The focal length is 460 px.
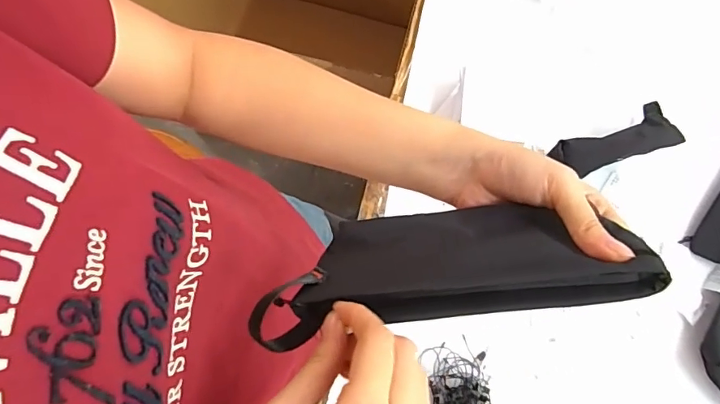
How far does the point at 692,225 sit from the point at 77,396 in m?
0.650

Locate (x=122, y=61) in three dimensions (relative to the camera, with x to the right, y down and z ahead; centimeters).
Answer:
(-14.2, -8.5, 29.5)

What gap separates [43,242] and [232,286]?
0.384 feet

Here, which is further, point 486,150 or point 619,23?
point 619,23

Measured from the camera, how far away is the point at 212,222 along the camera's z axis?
10.80 inches

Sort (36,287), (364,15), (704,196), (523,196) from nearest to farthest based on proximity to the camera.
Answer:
(36,287) < (523,196) < (704,196) < (364,15)

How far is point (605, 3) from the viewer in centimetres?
62.7

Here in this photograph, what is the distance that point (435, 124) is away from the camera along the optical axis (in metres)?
0.312

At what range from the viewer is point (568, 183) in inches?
10.06

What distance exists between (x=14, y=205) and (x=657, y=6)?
2.477 feet

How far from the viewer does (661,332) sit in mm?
531

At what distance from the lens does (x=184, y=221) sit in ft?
0.814

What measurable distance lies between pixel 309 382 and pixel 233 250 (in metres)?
0.100

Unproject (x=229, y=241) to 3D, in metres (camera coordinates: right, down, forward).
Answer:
(-0.077, 0.024, 0.283)

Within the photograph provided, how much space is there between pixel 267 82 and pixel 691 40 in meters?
0.620

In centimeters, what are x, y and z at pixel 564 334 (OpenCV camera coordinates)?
(24.5, 15.9, 53.1)

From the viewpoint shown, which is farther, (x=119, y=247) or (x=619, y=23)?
(x=619, y=23)

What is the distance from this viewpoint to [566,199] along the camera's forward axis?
10.07 inches

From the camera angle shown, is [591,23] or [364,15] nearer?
[591,23]

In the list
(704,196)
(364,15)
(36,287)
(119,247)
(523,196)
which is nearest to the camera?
(36,287)

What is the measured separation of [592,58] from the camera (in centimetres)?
61.6

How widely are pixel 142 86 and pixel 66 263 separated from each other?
0.502 feet

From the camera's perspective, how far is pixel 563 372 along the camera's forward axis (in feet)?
1.706
